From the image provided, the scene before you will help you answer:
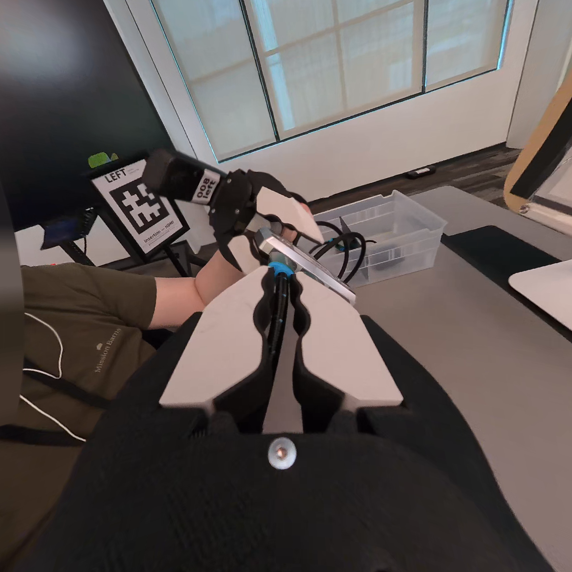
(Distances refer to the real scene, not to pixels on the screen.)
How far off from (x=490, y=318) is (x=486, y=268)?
0.127 metres

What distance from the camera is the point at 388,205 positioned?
0.604m

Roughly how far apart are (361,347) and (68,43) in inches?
67.37

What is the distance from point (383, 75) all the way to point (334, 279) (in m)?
3.140

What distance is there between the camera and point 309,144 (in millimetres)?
2605

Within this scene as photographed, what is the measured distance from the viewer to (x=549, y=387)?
0.284 meters

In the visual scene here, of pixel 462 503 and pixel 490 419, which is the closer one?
pixel 462 503

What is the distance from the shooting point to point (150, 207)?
86.5 cm

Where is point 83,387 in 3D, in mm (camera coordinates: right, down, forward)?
(-287, 144, 340)

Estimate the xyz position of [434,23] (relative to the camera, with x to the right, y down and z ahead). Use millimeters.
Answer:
(1341, -2371, 2166)

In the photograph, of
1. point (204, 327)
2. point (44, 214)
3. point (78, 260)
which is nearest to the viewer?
point (204, 327)

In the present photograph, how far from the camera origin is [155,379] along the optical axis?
69 millimetres

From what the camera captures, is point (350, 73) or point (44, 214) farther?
point (350, 73)

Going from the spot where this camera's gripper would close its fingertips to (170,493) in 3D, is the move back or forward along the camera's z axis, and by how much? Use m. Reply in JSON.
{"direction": "back", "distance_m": 0.100}

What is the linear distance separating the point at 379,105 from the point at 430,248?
9.204ft

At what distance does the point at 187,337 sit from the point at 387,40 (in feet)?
10.734

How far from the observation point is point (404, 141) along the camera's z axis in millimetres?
2647

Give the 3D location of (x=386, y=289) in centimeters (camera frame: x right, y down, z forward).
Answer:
(20.1, 0.7, 48.2)

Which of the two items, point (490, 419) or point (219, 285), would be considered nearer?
point (490, 419)

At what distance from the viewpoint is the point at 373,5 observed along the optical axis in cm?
208.2

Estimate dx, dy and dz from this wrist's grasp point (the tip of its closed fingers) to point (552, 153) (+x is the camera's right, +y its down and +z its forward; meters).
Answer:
(0.349, -0.165, 0.168)

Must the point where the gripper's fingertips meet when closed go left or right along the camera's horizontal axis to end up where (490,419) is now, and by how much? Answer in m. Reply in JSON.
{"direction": "right", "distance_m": 0.237}

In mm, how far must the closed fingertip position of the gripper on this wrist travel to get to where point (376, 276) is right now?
395

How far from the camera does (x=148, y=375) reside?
0.233ft

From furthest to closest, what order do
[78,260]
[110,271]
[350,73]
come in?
1. [350,73]
2. [78,260]
3. [110,271]

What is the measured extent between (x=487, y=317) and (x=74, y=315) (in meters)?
0.639

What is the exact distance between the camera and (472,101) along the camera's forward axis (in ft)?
8.121
